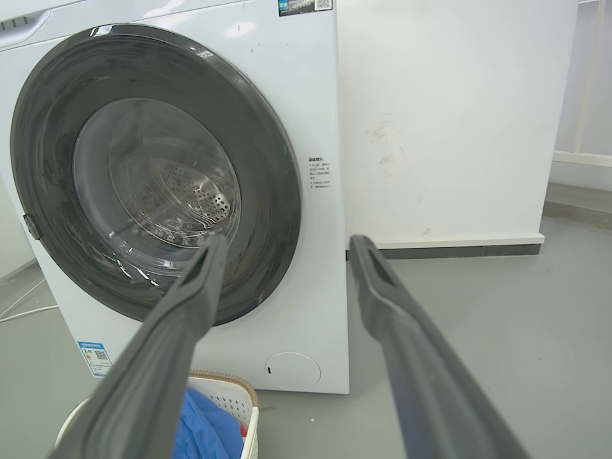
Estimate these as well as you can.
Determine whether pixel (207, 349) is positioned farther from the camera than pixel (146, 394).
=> yes
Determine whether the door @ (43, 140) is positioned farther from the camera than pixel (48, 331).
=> no
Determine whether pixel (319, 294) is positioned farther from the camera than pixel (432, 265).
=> no
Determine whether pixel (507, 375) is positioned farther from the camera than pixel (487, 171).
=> no
